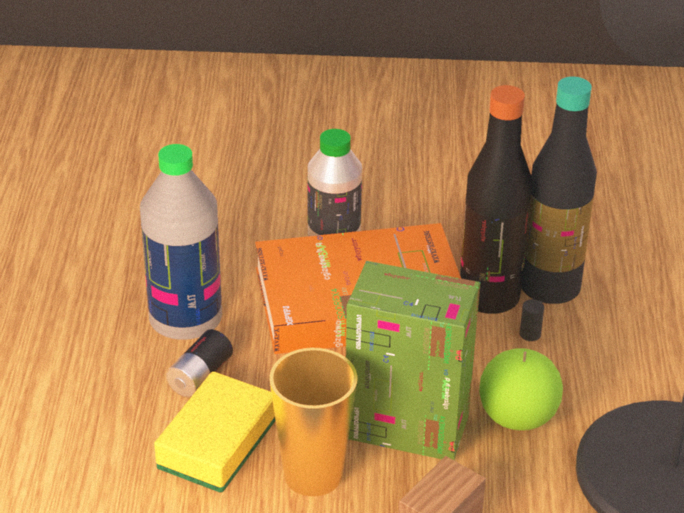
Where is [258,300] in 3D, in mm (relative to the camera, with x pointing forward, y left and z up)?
(1575, 80, -42)

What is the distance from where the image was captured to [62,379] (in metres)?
1.486

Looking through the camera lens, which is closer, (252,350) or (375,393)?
(375,393)

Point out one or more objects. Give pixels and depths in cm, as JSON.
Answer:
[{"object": "cup", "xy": [313, 426], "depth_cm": 131.5}]

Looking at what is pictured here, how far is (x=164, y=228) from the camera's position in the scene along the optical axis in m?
1.448

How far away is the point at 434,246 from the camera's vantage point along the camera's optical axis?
1590mm

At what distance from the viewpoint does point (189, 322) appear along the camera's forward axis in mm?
1517

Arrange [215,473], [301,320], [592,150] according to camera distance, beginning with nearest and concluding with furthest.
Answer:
[215,473], [301,320], [592,150]

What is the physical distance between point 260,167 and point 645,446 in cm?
55.1

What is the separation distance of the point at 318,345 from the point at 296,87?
442 millimetres

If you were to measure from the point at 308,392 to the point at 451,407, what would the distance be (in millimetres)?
121

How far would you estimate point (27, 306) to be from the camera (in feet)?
5.130

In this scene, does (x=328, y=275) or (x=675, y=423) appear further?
(x=328, y=275)

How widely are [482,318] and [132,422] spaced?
35.1 cm

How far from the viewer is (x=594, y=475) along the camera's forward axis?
1.378 metres

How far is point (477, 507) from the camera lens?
1.350m

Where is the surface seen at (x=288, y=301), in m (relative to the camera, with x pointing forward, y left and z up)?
(1.523, 0.050, -0.042)

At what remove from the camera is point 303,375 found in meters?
1.365
